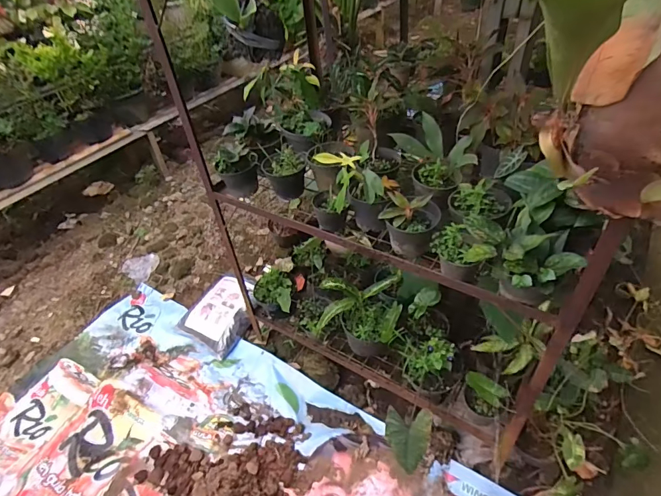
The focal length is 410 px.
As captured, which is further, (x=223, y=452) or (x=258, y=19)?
(x=223, y=452)

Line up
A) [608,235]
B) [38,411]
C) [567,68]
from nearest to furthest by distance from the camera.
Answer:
[567,68]
[608,235]
[38,411]

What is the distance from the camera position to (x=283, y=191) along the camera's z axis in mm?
1170

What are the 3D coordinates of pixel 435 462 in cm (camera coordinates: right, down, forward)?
(35.5, 72.3, 136.7)

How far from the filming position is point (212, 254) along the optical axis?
91.00 inches

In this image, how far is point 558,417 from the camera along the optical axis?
1196 millimetres

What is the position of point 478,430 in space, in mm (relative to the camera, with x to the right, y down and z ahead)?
(471, 579, 1292)

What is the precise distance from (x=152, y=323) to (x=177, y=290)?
0.21 meters

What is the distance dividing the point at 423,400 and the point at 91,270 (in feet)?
6.42

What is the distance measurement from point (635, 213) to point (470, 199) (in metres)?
0.43

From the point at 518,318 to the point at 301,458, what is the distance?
2.884 ft

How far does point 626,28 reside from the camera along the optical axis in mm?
432

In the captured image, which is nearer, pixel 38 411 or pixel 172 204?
pixel 38 411

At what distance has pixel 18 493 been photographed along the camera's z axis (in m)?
1.46

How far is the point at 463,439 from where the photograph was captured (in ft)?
4.58

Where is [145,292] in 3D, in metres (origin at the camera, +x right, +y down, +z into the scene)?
(-0.962, 0.232, 2.106)

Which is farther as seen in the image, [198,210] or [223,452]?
[198,210]

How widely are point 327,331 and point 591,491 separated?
97.8cm

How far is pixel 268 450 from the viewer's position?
1.44m

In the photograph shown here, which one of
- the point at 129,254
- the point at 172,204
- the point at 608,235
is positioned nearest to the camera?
the point at 608,235

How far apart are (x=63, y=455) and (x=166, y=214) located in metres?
1.45

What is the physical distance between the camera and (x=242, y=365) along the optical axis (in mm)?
1730

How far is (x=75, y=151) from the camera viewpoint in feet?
8.10
